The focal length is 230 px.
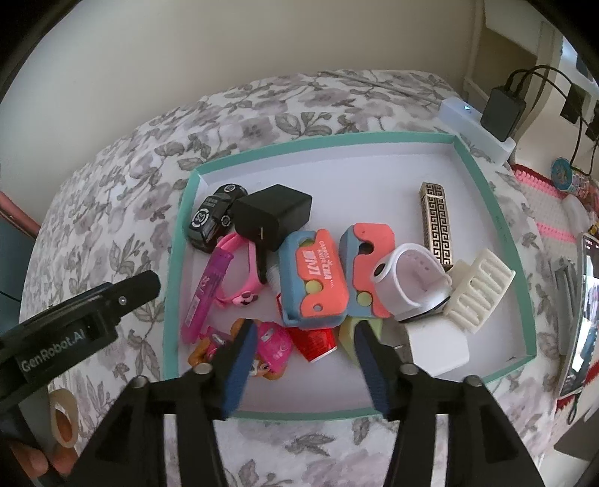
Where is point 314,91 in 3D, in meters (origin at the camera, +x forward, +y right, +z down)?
(0.285, 0.017, -0.267)

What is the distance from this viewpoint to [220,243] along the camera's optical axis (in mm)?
181

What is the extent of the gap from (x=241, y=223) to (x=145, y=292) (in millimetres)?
84

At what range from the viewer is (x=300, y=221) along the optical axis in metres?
0.173

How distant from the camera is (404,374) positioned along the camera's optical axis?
0.235 feet

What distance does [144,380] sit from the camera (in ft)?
0.203

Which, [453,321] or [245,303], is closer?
[453,321]

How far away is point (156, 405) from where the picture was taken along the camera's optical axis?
58 mm

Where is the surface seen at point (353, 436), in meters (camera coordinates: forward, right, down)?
(0.132, 0.037, 0.127)

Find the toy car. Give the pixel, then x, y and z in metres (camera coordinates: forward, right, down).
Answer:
(212,221), at (0.186, -0.079, -0.037)

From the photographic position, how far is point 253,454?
0.443 ft

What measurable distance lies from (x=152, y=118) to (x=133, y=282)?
1.807 feet

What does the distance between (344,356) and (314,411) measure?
0.156 ft

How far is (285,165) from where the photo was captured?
226mm

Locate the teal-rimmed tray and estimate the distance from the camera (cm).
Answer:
(498, 240), 15.2 cm

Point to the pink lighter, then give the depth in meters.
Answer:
[206, 296], 0.161 meters

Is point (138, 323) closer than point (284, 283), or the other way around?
point (284, 283)

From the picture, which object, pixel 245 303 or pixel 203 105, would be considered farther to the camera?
pixel 203 105

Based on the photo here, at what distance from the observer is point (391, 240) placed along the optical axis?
158 mm

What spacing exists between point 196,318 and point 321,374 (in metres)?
0.102
